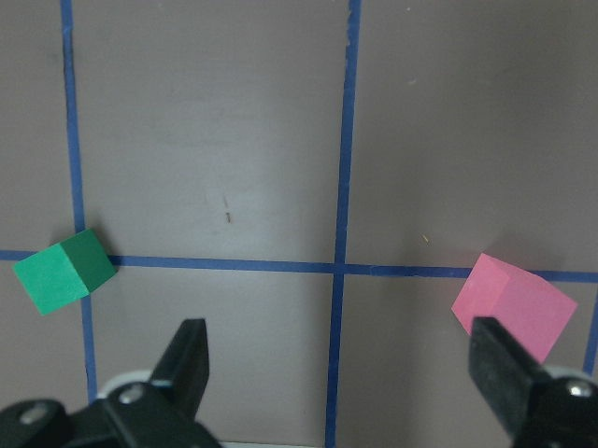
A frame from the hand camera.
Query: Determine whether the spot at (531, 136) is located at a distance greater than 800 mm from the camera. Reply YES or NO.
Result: NO
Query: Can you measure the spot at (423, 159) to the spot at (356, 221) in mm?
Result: About 79 mm
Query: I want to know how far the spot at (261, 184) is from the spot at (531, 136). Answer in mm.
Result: About 233 mm
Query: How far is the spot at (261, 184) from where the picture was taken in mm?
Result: About 385 mm
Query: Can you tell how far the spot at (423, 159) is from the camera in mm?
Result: About 375 mm
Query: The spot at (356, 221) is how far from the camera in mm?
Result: About 389 mm
